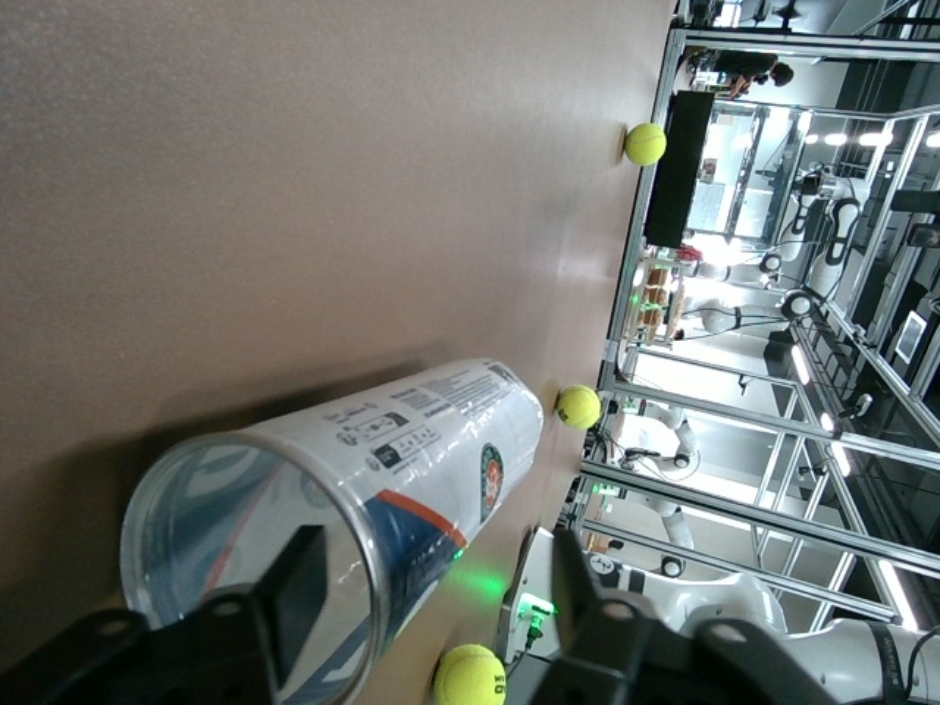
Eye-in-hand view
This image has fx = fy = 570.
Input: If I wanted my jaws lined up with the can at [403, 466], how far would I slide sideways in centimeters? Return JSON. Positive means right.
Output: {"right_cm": -1.0}
